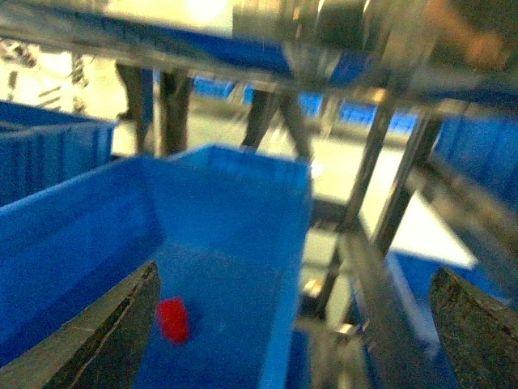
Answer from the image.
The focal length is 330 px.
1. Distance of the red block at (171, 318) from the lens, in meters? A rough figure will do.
0.43 m.
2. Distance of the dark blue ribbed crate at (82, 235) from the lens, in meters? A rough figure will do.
0.47 m.
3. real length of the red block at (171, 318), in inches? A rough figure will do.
2 in.
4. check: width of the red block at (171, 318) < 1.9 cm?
No.
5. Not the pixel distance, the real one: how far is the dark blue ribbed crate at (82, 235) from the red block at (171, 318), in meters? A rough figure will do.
0.18 m.
